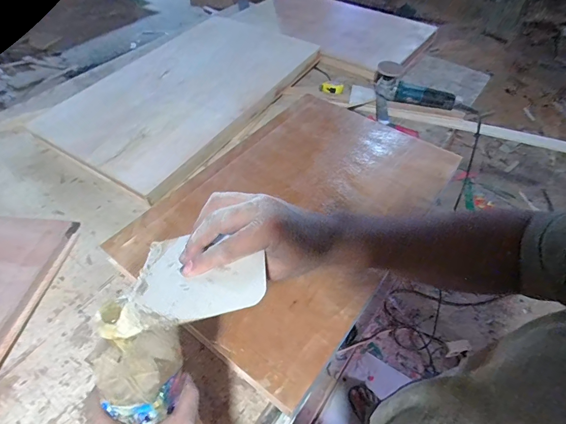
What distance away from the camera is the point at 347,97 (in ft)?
3.768

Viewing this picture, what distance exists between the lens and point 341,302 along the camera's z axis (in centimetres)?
64.0

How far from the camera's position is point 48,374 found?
601 millimetres

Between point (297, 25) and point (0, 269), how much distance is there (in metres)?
1.551

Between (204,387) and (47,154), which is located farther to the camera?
(47,154)

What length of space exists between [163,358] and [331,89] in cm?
101.1

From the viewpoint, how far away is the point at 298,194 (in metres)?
0.835

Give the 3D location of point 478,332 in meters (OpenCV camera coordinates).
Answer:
(0.759, 0.470, 1.364)

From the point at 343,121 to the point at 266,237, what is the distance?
0.767 metres

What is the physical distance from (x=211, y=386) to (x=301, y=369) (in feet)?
0.542

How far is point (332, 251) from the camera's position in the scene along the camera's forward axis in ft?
1.166

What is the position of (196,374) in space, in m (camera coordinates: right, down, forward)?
(-0.150, 0.282, 0.610)

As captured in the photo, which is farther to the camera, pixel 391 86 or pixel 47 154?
pixel 391 86

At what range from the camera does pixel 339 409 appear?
124.4 cm

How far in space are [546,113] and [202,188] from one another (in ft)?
7.618

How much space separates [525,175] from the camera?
79.70 inches

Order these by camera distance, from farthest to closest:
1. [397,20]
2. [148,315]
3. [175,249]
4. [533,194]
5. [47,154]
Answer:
1. [533,194]
2. [397,20]
3. [47,154]
4. [175,249]
5. [148,315]

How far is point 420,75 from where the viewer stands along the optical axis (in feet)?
3.934

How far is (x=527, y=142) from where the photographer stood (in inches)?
40.91

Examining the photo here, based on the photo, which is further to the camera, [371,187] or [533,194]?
[533,194]

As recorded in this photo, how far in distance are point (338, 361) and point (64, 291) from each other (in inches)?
39.25

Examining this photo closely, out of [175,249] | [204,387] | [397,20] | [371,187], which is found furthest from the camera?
[397,20]

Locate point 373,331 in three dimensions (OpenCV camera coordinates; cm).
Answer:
(37.0, 48.6, 142.9)
